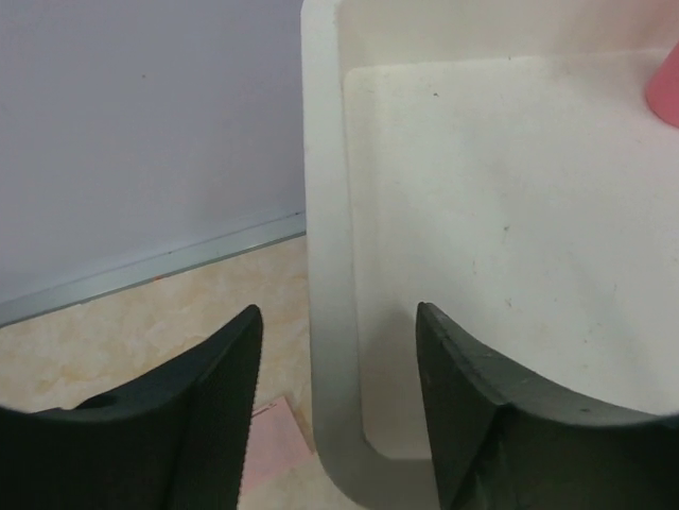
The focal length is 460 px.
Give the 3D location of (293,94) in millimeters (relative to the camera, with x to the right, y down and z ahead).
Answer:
(-34, -119, 340)

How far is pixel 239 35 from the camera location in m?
0.283

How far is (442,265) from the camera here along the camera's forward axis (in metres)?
0.170

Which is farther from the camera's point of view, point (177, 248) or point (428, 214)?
point (177, 248)

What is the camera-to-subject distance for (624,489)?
47mm

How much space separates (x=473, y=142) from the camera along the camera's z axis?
0.622 feet

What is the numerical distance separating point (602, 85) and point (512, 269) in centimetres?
9.8

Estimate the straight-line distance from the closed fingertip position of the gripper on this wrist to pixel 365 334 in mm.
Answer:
17

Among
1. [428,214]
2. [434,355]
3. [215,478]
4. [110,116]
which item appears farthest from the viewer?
[110,116]

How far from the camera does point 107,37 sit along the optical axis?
0.257 metres

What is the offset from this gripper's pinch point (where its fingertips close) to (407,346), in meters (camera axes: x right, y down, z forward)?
(0.024, 0.013, 0.011)

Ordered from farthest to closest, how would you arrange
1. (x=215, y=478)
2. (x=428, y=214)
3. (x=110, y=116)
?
(x=110, y=116)
(x=428, y=214)
(x=215, y=478)

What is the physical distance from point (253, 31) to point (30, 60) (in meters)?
0.126

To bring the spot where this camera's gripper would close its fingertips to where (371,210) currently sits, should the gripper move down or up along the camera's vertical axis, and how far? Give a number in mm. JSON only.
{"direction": "up", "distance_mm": 36}

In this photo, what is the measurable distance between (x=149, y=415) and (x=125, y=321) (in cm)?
39.3

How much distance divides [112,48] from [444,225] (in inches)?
8.70

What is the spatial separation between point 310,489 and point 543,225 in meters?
0.281

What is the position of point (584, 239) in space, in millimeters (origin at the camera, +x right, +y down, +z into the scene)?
(93, -6, 173)

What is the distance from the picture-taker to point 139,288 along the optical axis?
428 millimetres

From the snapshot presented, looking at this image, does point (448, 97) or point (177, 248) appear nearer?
point (448, 97)

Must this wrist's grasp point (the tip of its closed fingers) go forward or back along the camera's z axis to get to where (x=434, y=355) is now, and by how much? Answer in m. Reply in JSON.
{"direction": "back", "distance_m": 0.031}

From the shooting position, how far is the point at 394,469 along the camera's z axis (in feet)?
0.427

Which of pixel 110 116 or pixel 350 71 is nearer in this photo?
pixel 350 71

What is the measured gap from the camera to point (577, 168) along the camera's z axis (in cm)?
18.3

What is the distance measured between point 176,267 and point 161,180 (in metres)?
0.104

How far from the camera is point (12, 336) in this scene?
1.357 ft

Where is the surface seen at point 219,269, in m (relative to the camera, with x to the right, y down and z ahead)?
(-0.113, 0.014, 0.433)
